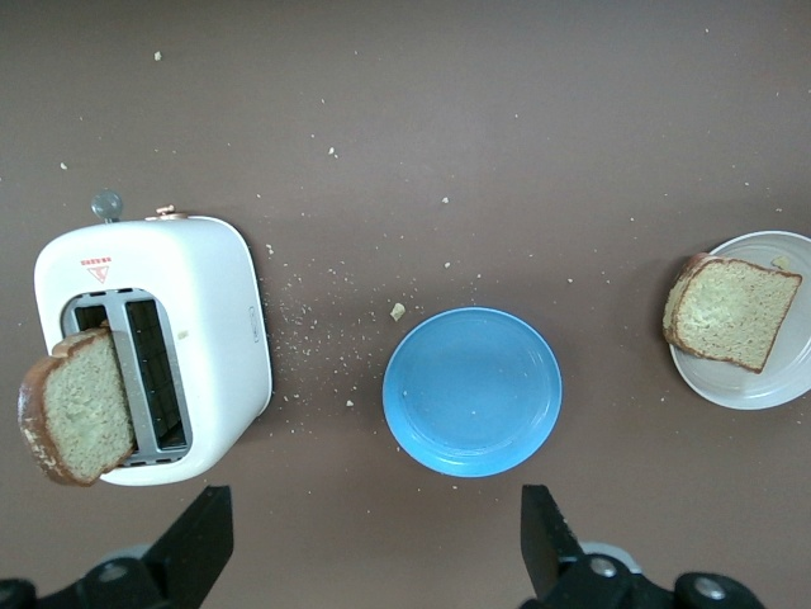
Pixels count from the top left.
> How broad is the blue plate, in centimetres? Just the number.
20
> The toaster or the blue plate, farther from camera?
blue plate
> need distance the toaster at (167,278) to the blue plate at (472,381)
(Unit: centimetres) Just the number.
33
